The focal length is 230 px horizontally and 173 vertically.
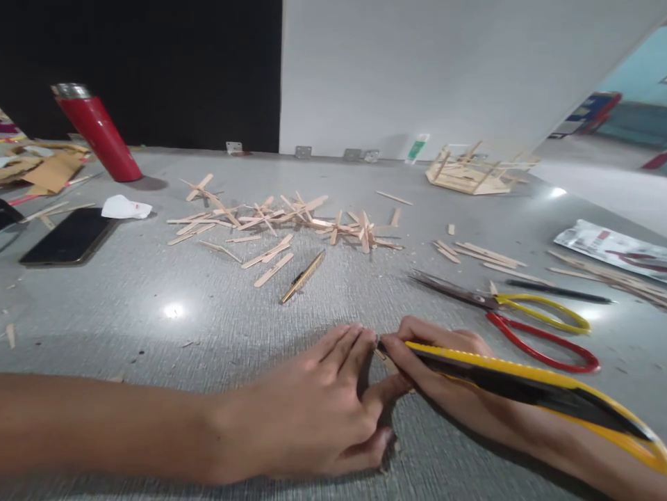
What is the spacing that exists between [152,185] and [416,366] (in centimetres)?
62.0

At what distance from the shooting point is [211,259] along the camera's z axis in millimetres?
307

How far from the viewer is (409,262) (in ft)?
1.26

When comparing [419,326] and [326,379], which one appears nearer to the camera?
[326,379]

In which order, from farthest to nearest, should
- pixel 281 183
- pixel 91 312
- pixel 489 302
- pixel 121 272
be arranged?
pixel 281 183 → pixel 489 302 → pixel 121 272 → pixel 91 312

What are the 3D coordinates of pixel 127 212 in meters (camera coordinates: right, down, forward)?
(-0.359, -0.088, 0.327)

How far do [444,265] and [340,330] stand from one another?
233 mm

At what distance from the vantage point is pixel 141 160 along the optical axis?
1.701 ft

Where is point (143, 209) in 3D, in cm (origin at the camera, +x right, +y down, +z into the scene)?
(-34.3, -9.7, 34.5)

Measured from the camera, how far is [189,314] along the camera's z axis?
23.7 cm

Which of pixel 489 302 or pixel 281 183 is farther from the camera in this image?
pixel 281 183

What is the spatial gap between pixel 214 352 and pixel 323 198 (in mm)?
347

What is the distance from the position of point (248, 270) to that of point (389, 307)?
0.650ft

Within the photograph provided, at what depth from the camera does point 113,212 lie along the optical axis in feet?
1.03

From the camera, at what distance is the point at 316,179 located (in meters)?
0.58

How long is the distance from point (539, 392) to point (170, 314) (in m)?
0.31

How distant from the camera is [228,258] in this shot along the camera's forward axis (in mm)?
315

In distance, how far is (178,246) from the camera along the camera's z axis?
0.31 metres

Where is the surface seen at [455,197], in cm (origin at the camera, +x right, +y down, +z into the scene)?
(27.9, -16.7, 60.4)

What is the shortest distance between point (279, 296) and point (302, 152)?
25.40 inches

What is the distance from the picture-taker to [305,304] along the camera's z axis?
283 millimetres

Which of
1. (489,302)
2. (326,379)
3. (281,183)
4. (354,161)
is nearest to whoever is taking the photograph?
(326,379)

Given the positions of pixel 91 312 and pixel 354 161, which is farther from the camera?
pixel 354 161
